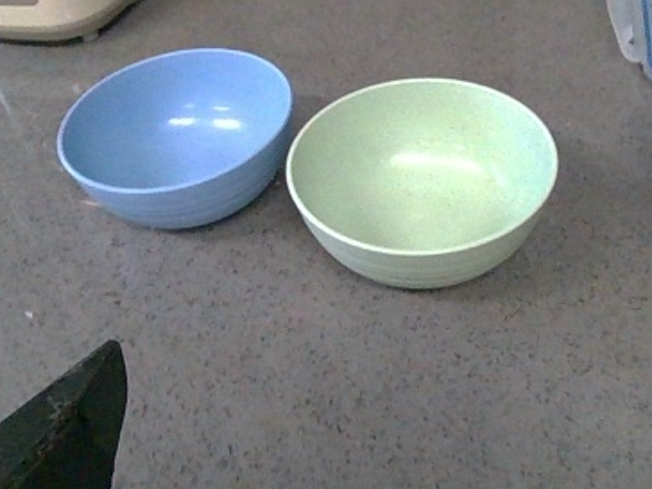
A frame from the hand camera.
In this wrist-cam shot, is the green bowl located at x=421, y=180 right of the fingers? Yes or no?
Yes

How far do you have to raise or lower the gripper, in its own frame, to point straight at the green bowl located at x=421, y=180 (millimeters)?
Down 123 millimetres

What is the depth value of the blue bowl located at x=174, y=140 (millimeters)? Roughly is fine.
445 millimetres

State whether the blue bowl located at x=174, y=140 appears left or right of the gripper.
Left

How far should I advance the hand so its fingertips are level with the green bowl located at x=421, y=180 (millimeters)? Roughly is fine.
283 millimetres

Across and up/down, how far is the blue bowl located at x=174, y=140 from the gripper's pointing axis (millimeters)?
Left 117 millimetres, down 120 millimetres

